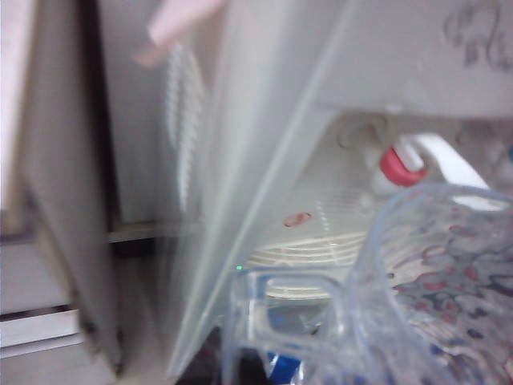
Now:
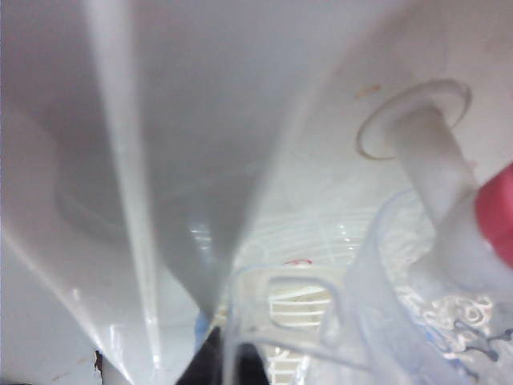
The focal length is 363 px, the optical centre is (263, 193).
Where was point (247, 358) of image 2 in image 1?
on the gripper
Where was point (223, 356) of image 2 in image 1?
on the gripper
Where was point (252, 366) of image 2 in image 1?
on the gripper
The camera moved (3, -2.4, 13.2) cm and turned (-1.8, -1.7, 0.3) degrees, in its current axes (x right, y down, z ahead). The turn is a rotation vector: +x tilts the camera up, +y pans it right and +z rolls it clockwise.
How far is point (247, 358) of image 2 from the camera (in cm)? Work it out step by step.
Match in image 1: it moves with the camera, so can't triangulate
Depth by eye ≈ 8.2 cm
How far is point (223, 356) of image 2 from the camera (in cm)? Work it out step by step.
Match in image 1: it moves with the camera, so can't triangulate
Depth by eye ≈ 8.4 cm
